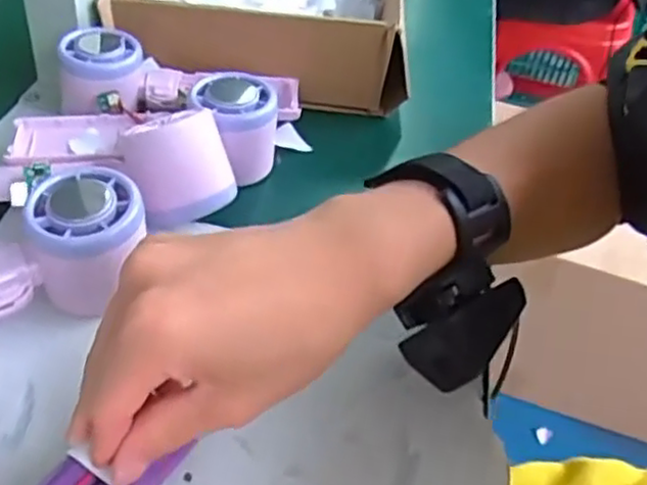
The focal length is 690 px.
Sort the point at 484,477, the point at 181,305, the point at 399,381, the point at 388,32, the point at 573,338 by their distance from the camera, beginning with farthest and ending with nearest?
1. the point at 573,338
2. the point at 388,32
3. the point at 399,381
4. the point at 484,477
5. the point at 181,305

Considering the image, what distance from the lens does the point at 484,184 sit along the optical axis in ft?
0.991

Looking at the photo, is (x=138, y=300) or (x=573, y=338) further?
(x=573, y=338)

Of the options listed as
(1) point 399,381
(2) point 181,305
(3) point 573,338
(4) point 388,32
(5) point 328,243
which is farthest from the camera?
(3) point 573,338

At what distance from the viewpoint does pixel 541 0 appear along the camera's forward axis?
1.334 m

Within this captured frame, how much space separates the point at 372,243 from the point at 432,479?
10.7 centimetres

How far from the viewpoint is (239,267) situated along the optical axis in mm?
241

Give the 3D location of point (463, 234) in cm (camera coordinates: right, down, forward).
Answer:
(5.8, -0.4, 29.5)

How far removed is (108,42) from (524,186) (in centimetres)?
30.3

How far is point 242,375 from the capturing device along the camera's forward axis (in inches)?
9.44

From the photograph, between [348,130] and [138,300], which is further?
[348,130]

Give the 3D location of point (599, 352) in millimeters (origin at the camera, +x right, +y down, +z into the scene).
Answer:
(437, 173, 1161)

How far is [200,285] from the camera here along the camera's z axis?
232mm

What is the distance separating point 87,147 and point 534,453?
37.63 inches

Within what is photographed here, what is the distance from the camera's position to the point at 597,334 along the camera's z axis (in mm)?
1152

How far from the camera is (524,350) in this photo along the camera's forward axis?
1.185 m

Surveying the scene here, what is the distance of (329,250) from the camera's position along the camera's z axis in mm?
258

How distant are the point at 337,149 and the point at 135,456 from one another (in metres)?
0.282

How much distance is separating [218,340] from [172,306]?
19 millimetres

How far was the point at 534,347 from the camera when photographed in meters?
1.180

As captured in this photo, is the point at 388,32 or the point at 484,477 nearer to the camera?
the point at 484,477

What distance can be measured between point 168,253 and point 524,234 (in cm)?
19.0

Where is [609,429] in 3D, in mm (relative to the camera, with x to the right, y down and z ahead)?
(464, 302, 1202)
